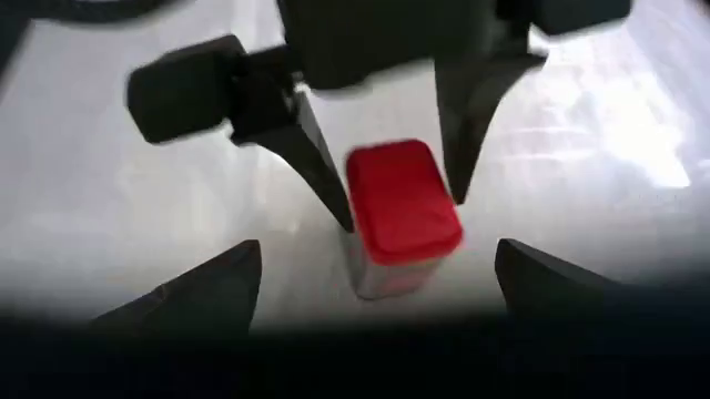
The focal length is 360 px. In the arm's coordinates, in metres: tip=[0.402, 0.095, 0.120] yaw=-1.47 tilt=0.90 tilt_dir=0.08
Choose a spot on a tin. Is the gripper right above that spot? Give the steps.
Tin: at (402, 211)
Going straight down, the gripper lands at: (363, 336)
Offset right in the image ≈ 0.013 m
Offset up in the image ≈ 0.038 m
Image right, in the arm's axes = (cos(yaw), sin(yaw)) = (cos(-1.47), sin(-1.47)) = (0.101, -0.995)
Image up, in the arm's axes = (-sin(yaw), cos(yaw)) = (0.995, 0.101)
Move = offset right × image right + offset up × image up = 0.013 × (0.101, -0.995) + 0.038 × (0.995, 0.101) = (0.039, -0.009) m
Goal = tip + move = (0.402, 0.095) + (0.039, -0.009) = (0.441, 0.086) m
Distance to move = √(0.039² + (-0.009)²) = 0.040 m
Lined up (within 0.02 m)? 0.040 ≥ 0.02, so no
